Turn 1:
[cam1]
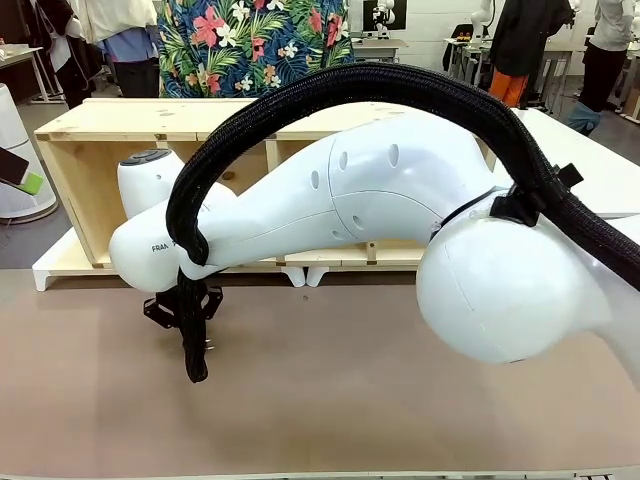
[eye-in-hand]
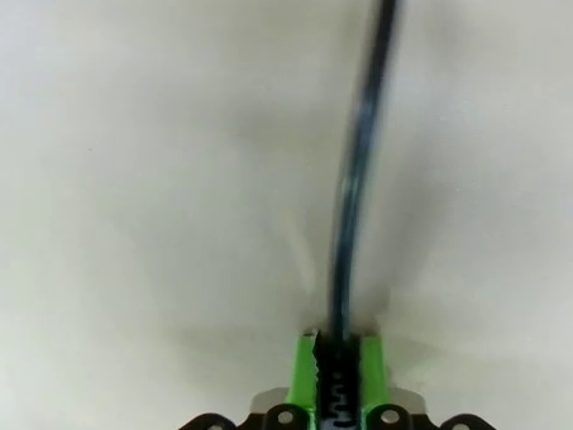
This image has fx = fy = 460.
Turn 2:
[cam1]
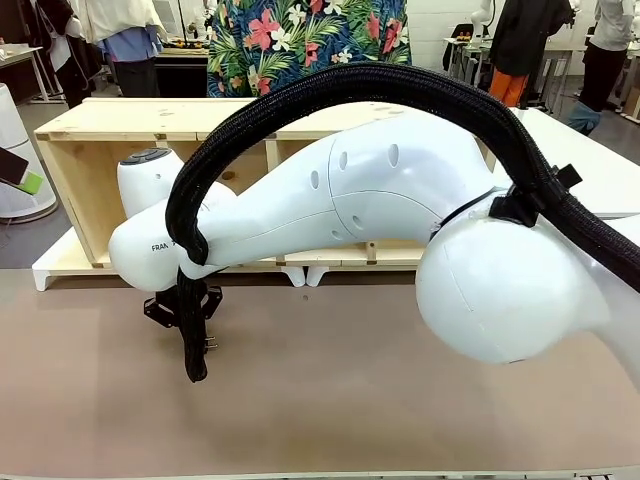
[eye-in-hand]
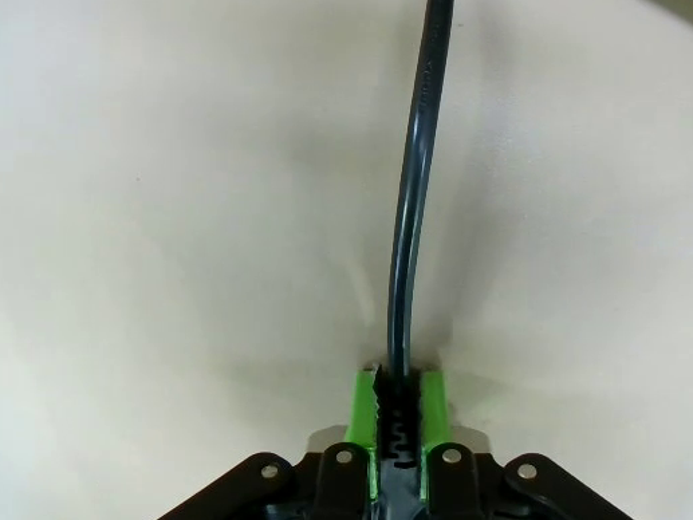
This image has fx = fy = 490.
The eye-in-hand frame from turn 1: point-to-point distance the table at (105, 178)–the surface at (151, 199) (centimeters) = 1.8
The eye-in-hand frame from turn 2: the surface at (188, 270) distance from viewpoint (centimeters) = 15.2
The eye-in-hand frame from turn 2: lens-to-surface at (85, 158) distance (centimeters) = 14.4
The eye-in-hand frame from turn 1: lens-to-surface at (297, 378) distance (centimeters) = 11.7
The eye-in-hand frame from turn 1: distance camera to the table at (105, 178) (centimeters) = 14.7
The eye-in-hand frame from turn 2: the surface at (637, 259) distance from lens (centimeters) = 13.2
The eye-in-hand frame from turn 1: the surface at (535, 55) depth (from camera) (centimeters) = 11.7
